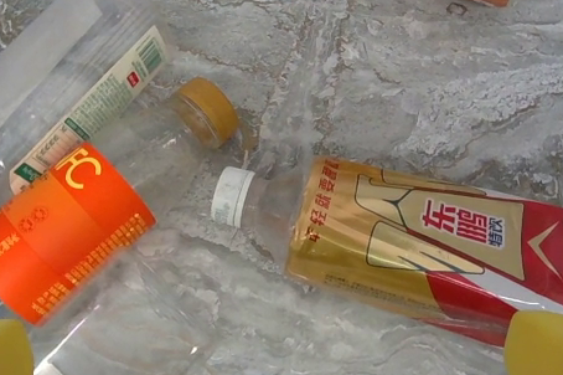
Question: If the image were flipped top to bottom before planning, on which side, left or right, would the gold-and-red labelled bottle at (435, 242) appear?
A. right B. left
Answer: A. right

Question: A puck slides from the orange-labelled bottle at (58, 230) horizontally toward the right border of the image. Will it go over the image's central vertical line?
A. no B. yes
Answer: B. yes

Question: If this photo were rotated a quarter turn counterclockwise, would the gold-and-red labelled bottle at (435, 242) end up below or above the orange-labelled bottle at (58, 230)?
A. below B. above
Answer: B. above

